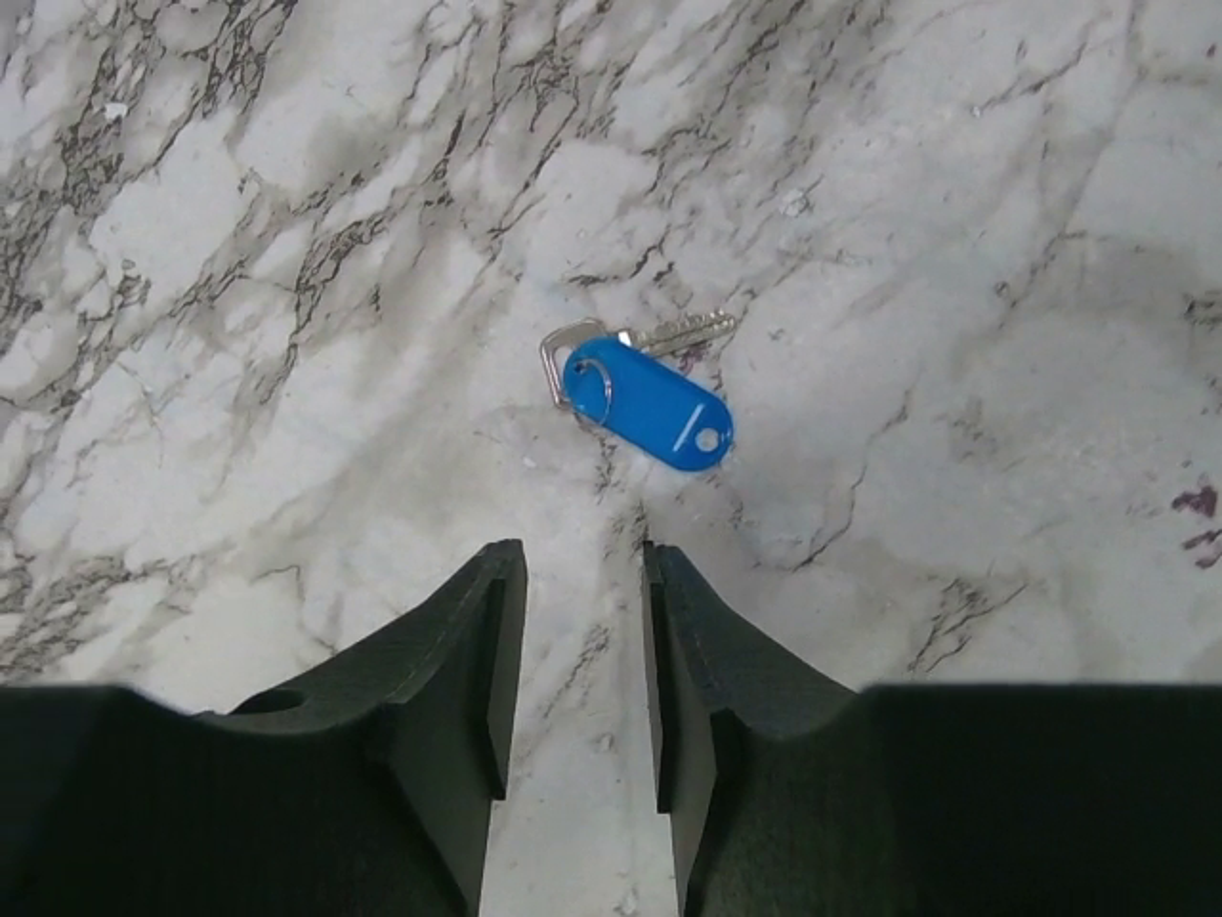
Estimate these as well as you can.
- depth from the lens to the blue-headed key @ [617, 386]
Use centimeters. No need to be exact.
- 20 cm
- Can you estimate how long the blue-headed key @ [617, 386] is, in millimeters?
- 49 mm
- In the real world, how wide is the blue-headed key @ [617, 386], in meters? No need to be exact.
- 0.02 m
